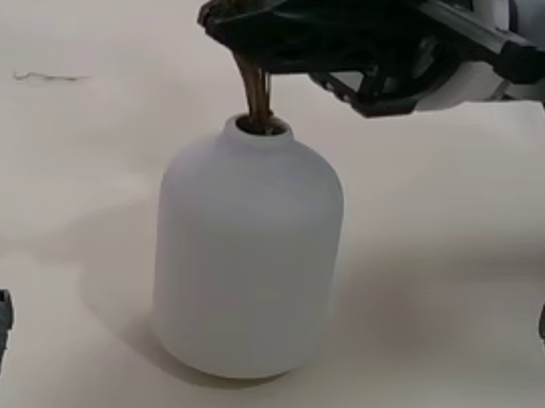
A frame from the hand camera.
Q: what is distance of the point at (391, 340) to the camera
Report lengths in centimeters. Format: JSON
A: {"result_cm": 33.8}
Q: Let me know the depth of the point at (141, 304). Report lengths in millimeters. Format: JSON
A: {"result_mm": 344}
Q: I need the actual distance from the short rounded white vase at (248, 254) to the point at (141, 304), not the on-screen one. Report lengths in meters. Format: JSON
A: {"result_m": 0.085}
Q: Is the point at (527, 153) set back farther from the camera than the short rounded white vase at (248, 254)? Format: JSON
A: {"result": true}
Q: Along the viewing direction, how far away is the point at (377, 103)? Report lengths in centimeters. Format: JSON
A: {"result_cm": 30.6}
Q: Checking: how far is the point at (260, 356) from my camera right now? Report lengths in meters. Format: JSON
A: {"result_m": 0.300}
